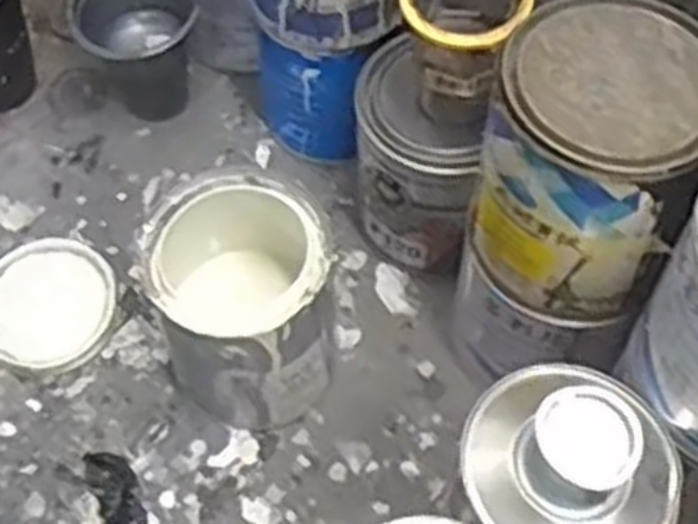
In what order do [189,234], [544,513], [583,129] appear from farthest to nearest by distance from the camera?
[189,234] → [544,513] → [583,129]

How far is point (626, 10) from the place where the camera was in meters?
0.528

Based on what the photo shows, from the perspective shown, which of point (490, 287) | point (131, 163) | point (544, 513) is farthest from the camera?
point (131, 163)

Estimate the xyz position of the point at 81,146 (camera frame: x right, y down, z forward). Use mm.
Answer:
(-201, -86, 815)

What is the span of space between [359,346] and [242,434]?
97mm

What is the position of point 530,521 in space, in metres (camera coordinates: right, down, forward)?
(0.084, 0.121, 0.551)

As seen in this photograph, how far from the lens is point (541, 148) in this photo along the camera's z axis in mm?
498

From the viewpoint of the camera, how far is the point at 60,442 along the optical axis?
703mm

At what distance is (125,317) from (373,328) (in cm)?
16.6

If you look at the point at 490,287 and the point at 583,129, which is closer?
the point at 583,129

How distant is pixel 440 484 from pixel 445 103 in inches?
8.90

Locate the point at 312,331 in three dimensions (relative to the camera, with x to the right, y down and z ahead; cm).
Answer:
(-2.1, 3.8, 62.9)

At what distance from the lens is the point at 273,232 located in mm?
719

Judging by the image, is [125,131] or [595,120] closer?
[595,120]

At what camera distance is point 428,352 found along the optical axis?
0.734 metres

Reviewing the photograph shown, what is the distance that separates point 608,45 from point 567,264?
0.354 ft

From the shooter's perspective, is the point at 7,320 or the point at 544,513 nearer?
the point at 544,513

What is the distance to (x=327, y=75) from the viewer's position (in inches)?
28.15

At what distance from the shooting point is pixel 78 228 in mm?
777

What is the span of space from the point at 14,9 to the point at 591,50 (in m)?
0.417

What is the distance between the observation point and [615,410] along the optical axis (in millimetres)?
514

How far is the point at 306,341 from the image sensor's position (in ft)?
2.077

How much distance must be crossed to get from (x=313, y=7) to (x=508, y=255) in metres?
0.190
